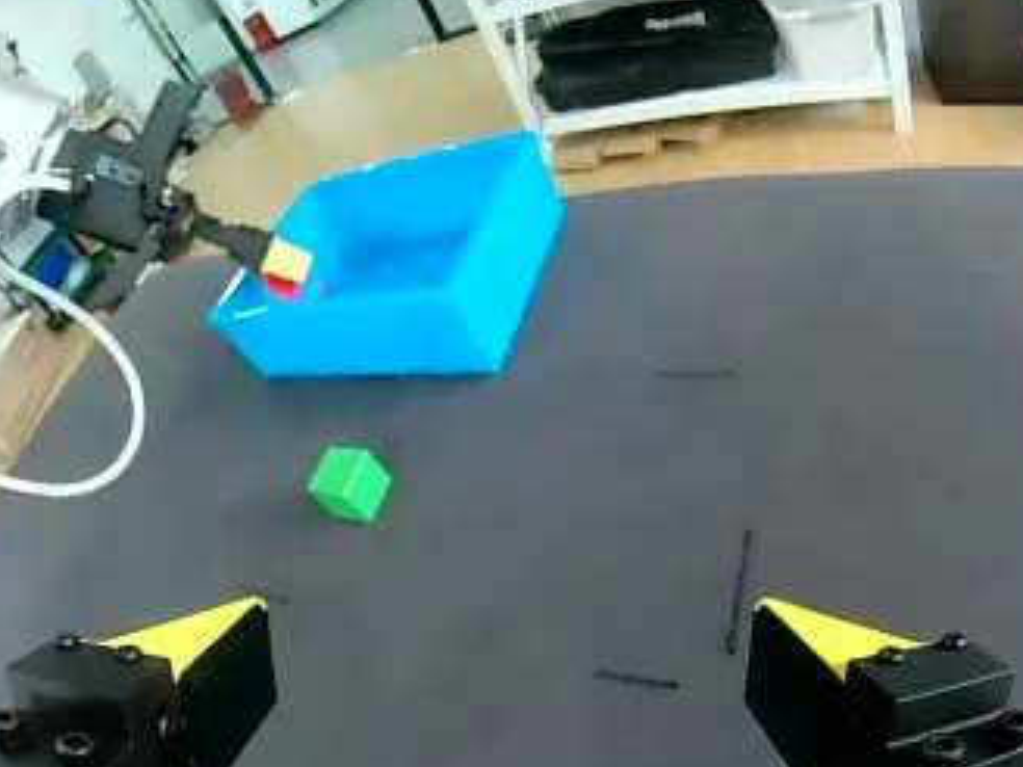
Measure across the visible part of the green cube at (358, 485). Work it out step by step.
Real size ≈ 4.3 cm
Opposite edges: (316, 467), (385, 497)
Apparent size = √((385 - 316)² + (497 - 467)²) = 75 px
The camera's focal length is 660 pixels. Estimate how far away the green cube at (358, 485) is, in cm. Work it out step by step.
Distance from the camera = focal length · real size / apparent size = 660 · 4.3 / 75 = 37.8 cm
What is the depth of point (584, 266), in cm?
44.1
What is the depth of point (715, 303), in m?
0.374
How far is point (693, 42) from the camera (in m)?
1.635
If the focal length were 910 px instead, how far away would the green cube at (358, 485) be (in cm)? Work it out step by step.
Distance from the camera = focal length · real size / apparent size = 910 · 4.3 / 75 = 52.2 cm
